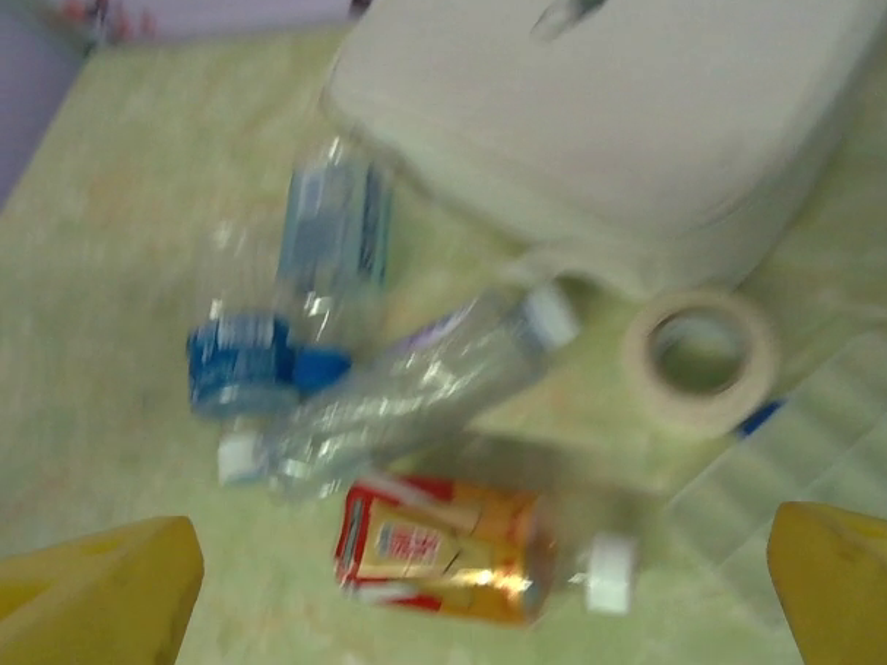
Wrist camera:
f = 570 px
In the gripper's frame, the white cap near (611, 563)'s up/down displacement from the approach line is 4.6 inches down.
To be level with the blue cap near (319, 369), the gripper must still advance 8.2 inches.
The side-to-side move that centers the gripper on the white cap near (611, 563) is 2.2 inches right.
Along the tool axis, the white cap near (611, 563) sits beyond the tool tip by 3.9 inches.
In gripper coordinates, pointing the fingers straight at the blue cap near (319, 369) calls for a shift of 3.4 inches left and 3.5 inches down.
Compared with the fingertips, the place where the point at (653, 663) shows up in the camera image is lower.
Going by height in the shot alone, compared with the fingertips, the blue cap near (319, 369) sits higher.
